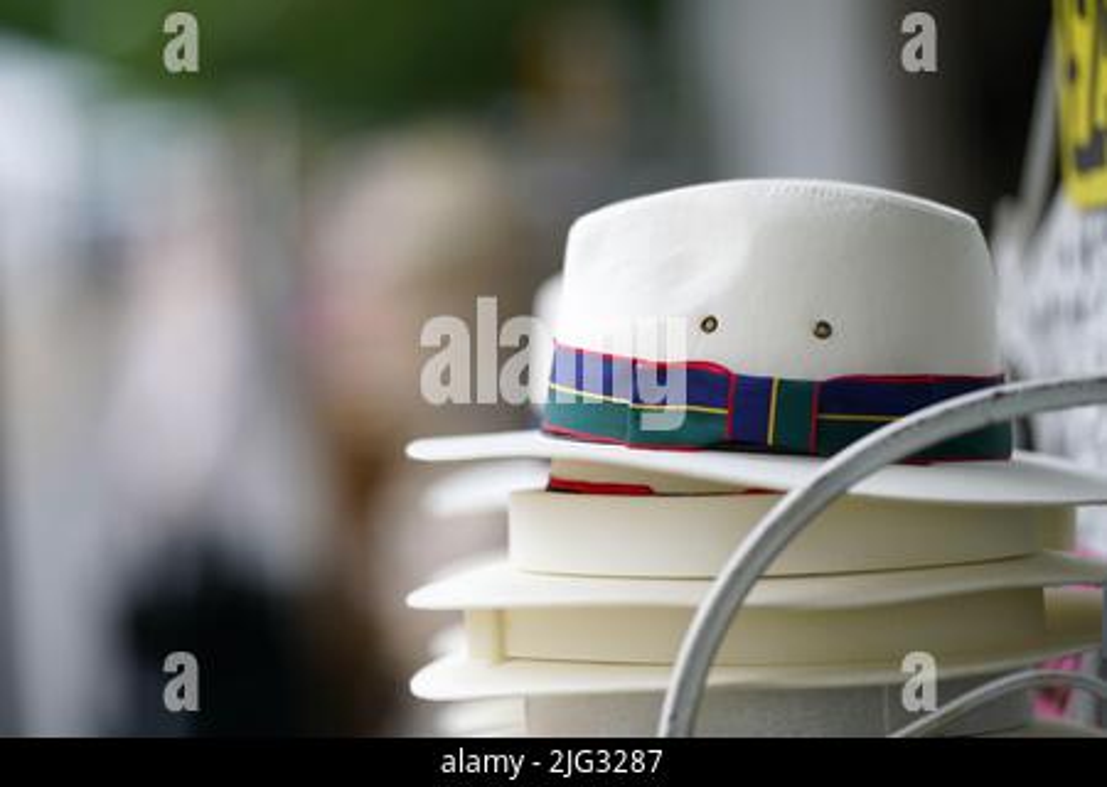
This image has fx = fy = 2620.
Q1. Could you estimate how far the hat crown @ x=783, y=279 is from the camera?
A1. Around 106.0 cm.

